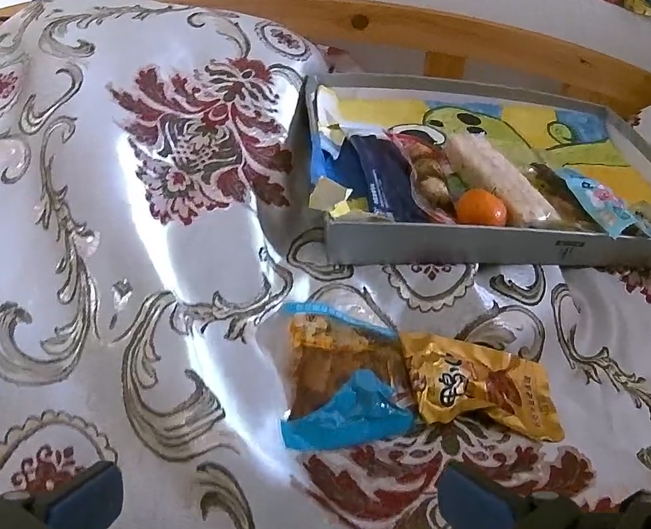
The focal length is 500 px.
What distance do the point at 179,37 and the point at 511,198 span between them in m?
0.303

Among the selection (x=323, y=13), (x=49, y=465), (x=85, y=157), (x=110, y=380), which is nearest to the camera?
(x=49, y=465)

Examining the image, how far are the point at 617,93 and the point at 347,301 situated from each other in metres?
0.521

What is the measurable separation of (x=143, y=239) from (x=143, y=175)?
63 millimetres

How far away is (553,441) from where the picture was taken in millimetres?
243

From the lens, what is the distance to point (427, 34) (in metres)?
0.537

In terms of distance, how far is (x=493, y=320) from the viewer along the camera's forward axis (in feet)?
0.936

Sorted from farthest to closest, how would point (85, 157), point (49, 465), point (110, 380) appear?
point (85, 157)
point (110, 380)
point (49, 465)

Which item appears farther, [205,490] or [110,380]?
[110,380]

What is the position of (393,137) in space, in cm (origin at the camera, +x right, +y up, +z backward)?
(5.7, 10.7, -40.3)

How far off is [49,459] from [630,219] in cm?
36.7

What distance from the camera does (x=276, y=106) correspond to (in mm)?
391

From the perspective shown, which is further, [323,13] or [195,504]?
[323,13]

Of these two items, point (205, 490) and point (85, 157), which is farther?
point (85, 157)

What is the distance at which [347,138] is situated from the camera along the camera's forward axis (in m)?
0.422

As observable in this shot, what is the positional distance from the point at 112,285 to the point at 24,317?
53 millimetres

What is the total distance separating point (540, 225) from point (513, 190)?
0.116ft

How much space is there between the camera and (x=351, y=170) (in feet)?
1.239

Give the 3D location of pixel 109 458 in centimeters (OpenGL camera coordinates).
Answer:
(-9.5, -8.3, -19.0)

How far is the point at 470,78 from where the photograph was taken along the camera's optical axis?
22.20 inches

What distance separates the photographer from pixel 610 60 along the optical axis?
526 mm

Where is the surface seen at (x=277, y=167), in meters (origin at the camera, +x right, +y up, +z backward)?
(-0.034, 0.072, -0.359)

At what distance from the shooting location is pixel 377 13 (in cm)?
52.6
